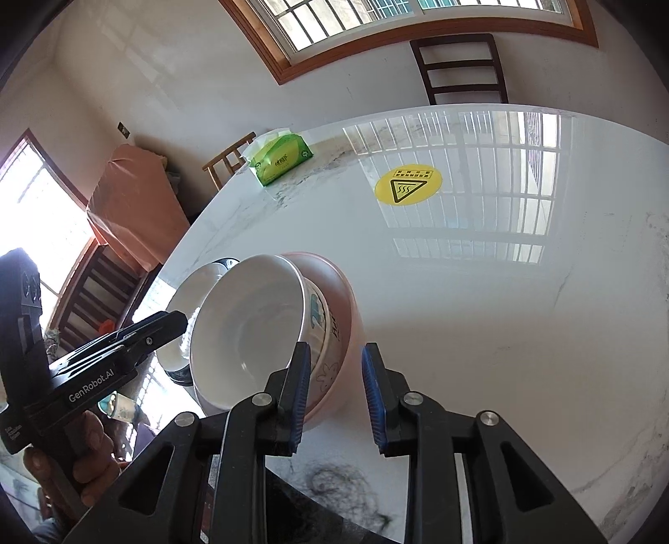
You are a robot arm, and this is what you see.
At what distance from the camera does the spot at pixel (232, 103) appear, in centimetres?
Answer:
About 114.6cm
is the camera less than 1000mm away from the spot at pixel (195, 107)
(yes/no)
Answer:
No
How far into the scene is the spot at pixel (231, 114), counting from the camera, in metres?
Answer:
About 1.218m
